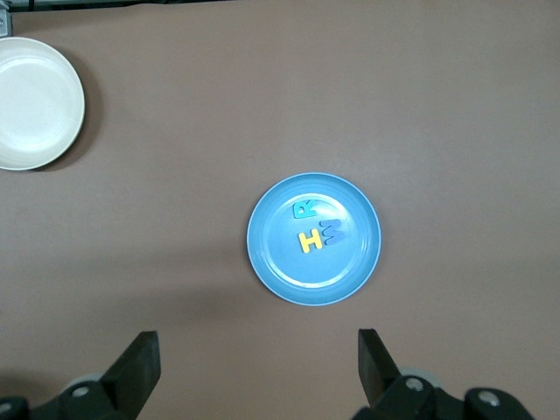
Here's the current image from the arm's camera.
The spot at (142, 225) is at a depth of 53 centimetres.
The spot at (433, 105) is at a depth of 53 centimetres.
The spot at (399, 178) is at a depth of 53 centimetres.
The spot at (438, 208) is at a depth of 53 centimetres.
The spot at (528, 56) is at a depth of 53 centimetres.
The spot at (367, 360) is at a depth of 13 centimetres.
